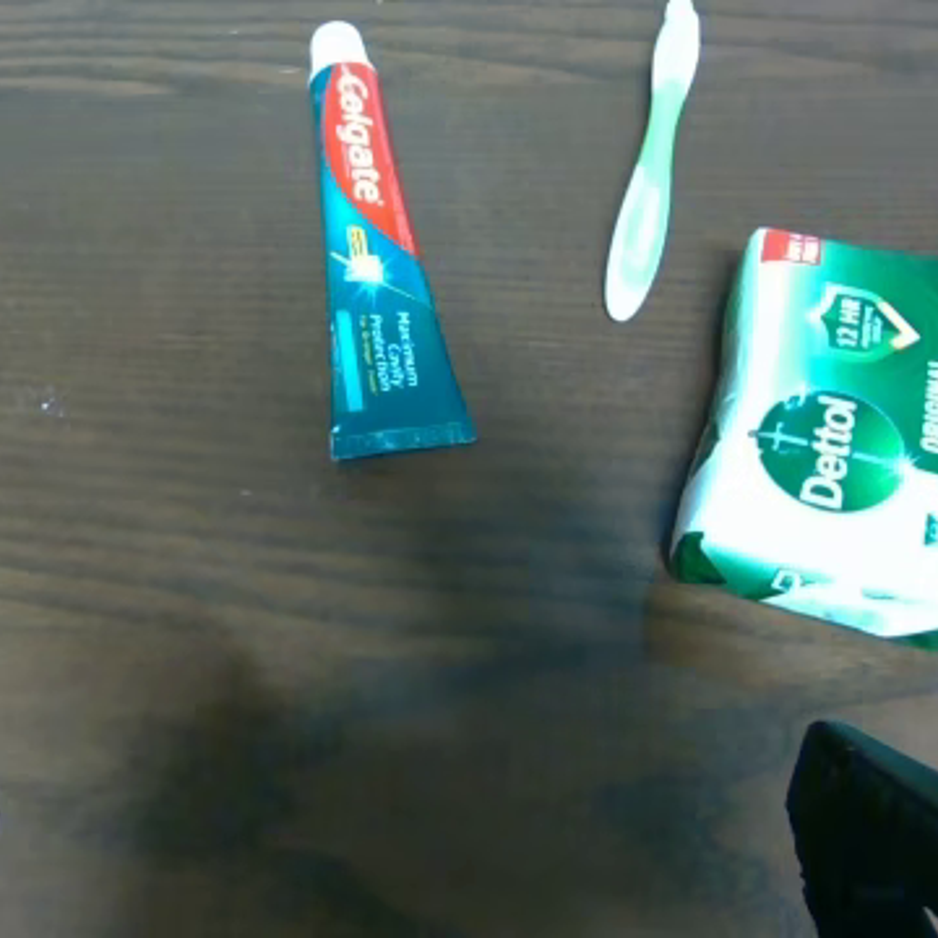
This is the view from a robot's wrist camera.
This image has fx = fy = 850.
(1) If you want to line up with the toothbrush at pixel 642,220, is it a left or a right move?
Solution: Confirmed: right.
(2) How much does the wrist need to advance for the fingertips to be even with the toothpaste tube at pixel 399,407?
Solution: 11.8 centimetres in the pointing direction.
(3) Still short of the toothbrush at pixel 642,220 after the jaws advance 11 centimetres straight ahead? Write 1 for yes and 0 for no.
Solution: 1
